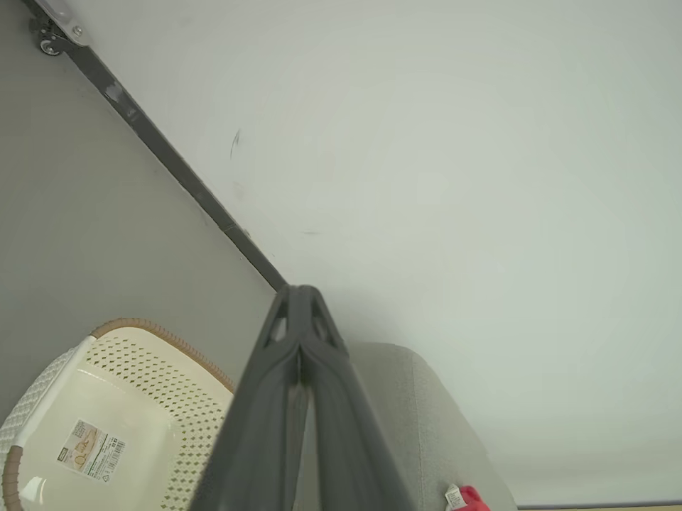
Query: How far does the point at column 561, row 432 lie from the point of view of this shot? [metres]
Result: around 1.303 metres
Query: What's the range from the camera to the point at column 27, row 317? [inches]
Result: around 16.7 inches
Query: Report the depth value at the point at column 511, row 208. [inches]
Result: around 30.3 inches
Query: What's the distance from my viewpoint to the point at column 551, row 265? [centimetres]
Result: around 84.5 centimetres
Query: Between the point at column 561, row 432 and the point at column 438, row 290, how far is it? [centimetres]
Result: around 88.1 centimetres
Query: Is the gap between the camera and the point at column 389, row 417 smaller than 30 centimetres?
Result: no
